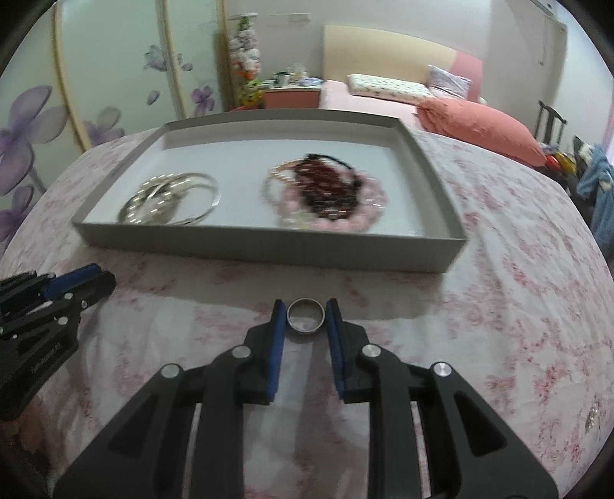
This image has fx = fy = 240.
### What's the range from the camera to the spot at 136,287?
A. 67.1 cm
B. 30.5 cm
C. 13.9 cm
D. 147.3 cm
C

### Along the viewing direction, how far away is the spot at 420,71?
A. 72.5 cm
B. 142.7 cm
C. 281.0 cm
B

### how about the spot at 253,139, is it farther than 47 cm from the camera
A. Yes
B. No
B

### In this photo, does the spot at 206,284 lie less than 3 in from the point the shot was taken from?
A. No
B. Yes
A

